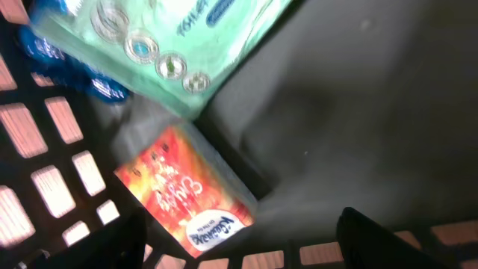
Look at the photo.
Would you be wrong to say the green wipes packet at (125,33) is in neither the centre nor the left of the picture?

yes

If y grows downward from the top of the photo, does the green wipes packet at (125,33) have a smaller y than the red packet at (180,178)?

yes

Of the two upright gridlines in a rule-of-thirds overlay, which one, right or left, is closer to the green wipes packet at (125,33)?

left

